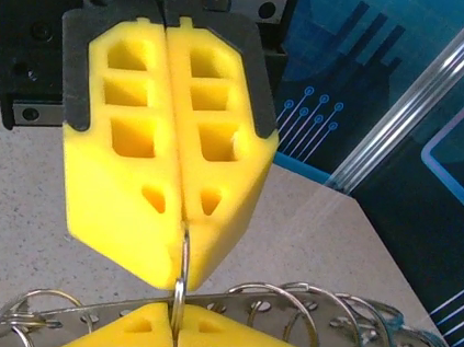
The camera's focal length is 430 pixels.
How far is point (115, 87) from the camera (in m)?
0.10
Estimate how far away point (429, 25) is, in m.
0.74
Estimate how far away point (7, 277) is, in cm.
34.4
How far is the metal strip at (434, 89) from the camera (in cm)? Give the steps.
Actual size: about 5.8 cm
Edges: (420, 75), (443, 97)
Apparent size = sqrt((443 - 420)^2 + (97 - 75)^2) = 32 px
Distance = focal length * actual size / apparent size = 430 * 5.8 / 32 = 77.9 cm
